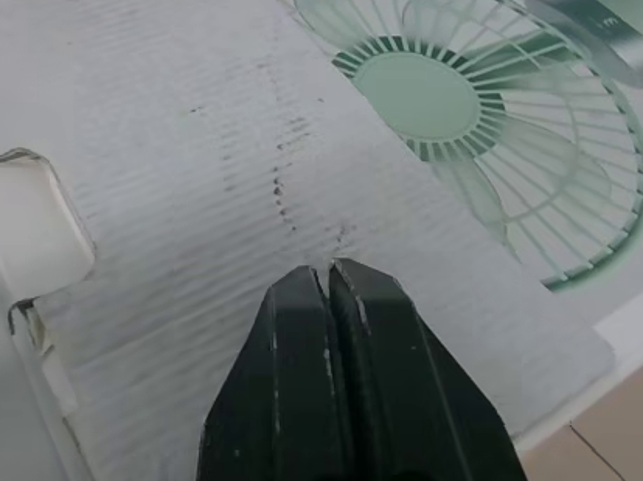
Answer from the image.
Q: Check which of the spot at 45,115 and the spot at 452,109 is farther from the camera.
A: spot at 452,109
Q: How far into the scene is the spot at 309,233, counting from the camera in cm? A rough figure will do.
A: 12
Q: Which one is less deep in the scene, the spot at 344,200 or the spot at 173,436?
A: spot at 173,436
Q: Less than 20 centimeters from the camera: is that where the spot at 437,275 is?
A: Yes.
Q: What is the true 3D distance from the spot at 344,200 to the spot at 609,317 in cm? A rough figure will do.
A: 6
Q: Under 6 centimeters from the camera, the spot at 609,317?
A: No.
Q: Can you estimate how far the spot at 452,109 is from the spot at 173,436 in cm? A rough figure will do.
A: 10
